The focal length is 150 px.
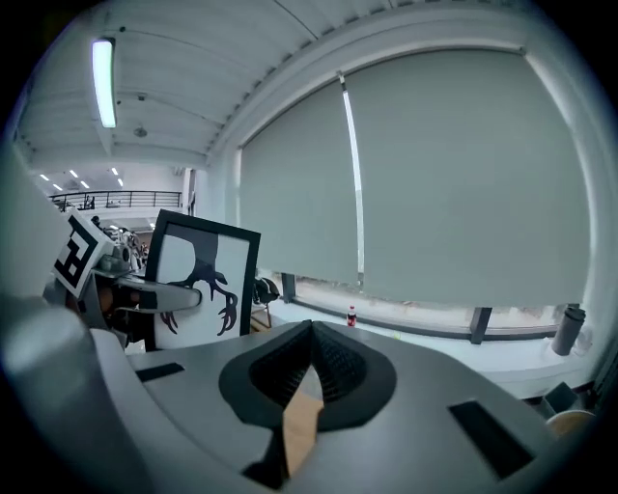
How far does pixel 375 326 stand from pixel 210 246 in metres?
1.334

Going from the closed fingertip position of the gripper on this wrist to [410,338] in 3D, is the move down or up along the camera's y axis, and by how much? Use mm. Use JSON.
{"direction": "down", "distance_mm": 623}

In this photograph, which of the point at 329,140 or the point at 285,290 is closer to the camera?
the point at 329,140

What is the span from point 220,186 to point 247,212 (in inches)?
33.21

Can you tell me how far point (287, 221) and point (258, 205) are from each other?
2.008ft

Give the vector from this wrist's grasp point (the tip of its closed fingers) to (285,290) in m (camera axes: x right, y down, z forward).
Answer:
(-0.304, 0.458, 1.605)

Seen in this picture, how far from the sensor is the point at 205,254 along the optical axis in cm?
18.0

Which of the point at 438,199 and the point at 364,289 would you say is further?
the point at 364,289

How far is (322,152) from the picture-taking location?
1194mm

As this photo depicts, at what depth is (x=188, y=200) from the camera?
5.577m

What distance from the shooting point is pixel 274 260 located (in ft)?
5.666

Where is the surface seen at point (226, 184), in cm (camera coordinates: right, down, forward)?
(-135.7, -102.7, 204.0)

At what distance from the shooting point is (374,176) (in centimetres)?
95.9

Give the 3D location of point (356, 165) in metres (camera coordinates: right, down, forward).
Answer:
(0.358, -0.653, 1.026)

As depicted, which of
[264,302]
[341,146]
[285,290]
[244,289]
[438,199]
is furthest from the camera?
[285,290]

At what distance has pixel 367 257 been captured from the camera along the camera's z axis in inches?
41.57

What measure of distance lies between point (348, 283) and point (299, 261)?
0.542 metres

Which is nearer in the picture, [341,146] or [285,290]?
[341,146]

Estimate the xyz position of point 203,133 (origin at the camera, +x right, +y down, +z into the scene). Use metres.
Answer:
(-1.974, -2.112, 1.887)

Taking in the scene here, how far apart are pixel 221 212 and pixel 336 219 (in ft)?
6.629

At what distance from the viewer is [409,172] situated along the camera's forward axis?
80.8 cm

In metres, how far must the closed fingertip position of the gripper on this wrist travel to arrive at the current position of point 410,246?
1.018

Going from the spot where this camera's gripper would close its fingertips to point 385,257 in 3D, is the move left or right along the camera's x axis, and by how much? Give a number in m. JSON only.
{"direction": "right", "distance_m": 0.539}

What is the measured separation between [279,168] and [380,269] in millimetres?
1490

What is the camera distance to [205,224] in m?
0.181

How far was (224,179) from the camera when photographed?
6.756ft

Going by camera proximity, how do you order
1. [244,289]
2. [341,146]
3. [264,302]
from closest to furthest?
1. [244,289]
2. [341,146]
3. [264,302]
